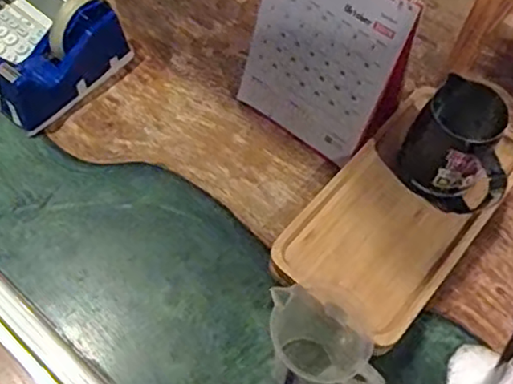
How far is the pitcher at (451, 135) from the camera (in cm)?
57.0
